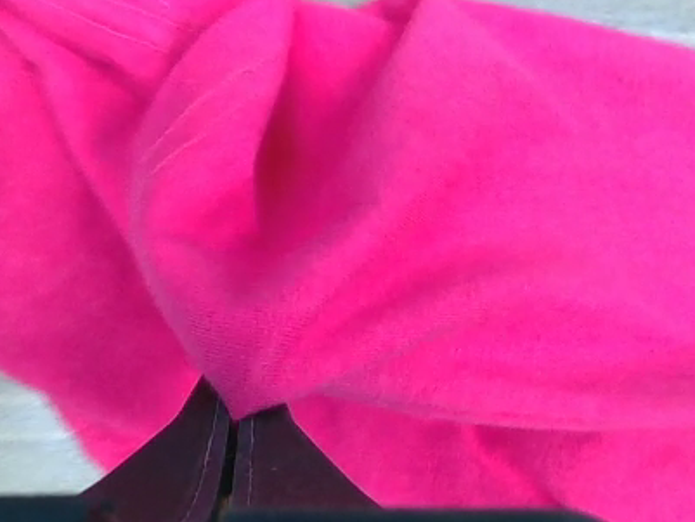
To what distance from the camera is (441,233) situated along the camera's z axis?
180 millimetres

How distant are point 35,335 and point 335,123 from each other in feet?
0.338

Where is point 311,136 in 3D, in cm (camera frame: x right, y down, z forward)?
(-1.0, -3.3, 18.1)

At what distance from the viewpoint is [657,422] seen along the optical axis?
8.20 inches

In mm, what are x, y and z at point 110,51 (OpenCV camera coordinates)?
(-63, -56, 177)

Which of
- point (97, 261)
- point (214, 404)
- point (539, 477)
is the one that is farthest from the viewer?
point (539, 477)

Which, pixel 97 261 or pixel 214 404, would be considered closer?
pixel 214 404

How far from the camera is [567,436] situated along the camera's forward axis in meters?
0.209

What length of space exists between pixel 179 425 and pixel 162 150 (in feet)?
0.274

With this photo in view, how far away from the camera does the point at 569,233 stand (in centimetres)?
19.3

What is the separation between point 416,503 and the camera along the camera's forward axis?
200 millimetres

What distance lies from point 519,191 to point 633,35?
6.1 cm

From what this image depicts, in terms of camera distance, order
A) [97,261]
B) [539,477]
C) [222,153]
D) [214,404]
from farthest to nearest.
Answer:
1. [539,477]
2. [97,261]
3. [222,153]
4. [214,404]

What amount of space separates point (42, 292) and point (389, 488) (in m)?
0.116

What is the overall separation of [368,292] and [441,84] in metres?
0.057

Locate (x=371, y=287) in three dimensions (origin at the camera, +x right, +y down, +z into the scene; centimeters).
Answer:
(0.6, 0.7, 17.1)

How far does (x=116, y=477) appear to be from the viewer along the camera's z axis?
8.2 centimetres

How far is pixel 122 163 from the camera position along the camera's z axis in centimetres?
17.7

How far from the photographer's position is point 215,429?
0.101 m

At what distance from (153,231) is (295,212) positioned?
0.036 metres

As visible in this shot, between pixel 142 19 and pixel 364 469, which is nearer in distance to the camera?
pixel 142 19

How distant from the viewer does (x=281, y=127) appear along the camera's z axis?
0.182m
